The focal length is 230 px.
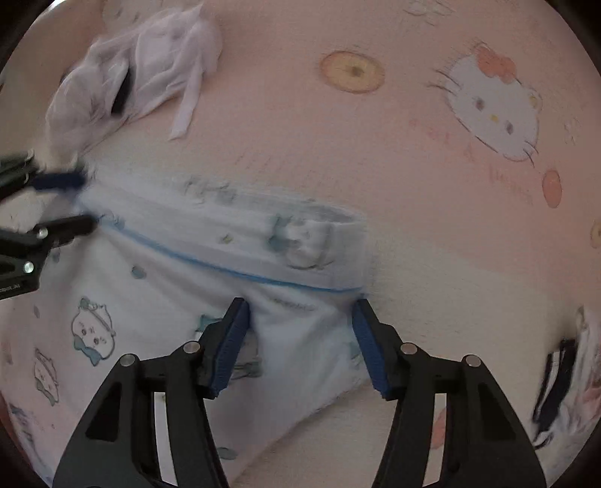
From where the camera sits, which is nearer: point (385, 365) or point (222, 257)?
point (385, 365)

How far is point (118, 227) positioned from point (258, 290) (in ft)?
0.394

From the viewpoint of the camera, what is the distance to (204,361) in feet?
0.247

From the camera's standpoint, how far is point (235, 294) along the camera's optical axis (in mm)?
132

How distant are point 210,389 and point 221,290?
0.074 m

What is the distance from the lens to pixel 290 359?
0.125 metres

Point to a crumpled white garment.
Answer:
(143, 75)

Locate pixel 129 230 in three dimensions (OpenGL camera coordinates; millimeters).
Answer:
(-124, 15, -134)

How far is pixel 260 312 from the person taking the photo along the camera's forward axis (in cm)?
13.0

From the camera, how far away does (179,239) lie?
13.4cm

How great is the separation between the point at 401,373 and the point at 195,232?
13.3cm

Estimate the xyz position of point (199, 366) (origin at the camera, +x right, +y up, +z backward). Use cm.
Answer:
(-3.8, -4.4, -7.4)

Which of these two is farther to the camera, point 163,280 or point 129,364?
point 163,280

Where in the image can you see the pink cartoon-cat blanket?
(413, 188)

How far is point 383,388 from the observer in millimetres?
69

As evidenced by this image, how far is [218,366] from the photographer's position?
2.95 inches

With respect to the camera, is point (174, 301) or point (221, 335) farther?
point (174, 301)

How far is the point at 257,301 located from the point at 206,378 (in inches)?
2.56

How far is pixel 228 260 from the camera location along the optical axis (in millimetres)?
132
